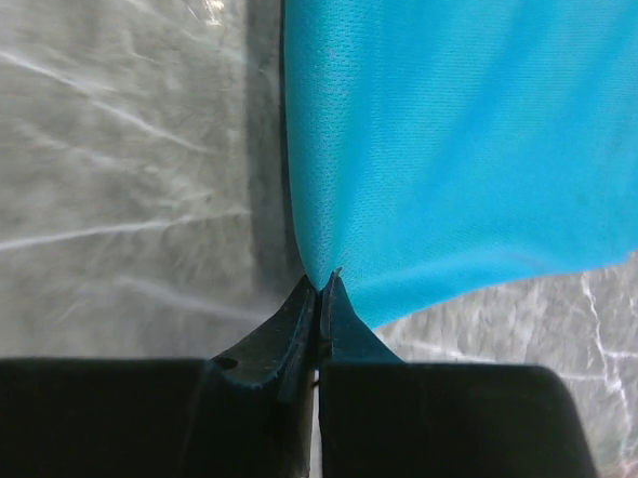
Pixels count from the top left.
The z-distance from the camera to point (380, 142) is fifteen centimetres.
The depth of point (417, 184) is sixteen centimetres.
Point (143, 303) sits fifteen centimetres from the camera.
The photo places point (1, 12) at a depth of eleven centimetres.
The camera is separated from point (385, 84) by fourteen centimetres.
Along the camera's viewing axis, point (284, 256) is sixteen centimetres out.
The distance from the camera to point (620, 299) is twenty-seven centimetres.
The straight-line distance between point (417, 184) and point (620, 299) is twenty centimetres.
